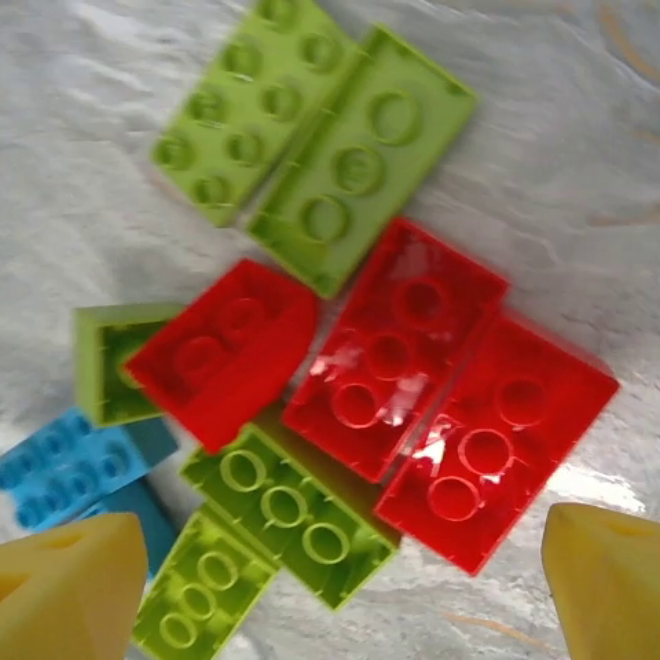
> To center the gripper on the green brick at (288,516), go left or right?
Left.
> The green brick at (288,516): how far in front of the fingers, along the direction the hand points?
Approximately 5.1 centimetres.
